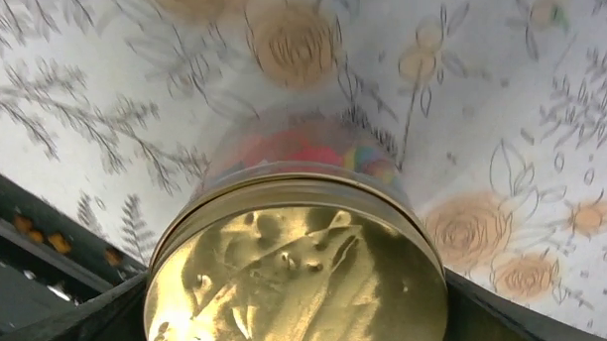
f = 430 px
<question>Please report the distance between the lens and the floral cloth at (528, 85). A rough figure will do.</question>
<answer>~0.15 m</answer>
<question>Is the floral cloth at (528, 85) left or right of the gripper, and by how much? A rough figure will do.</question>
<answer>Right by 0.08 m</answer>
<question>How far is the gold lid at (297, 306) from where the fingertips are? A rough figure will do.</question>
<answer>~0.04 m</answer>
